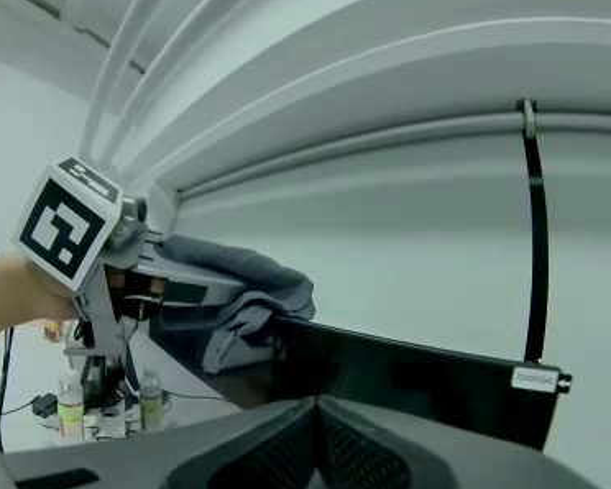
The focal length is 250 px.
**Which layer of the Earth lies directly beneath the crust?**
The mantle

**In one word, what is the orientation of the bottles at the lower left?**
Upright

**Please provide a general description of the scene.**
A grey cloth is at the upper edge of a dark, screen-like panel, beside a hand-held device bearing a black-and-white square marker. Bottles and cables are visible at the lower left, and pale walls and pipes are in the background.

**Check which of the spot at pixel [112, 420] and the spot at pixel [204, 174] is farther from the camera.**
spot at pixel [204, 174]

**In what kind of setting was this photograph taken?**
An indoor room with pale walls

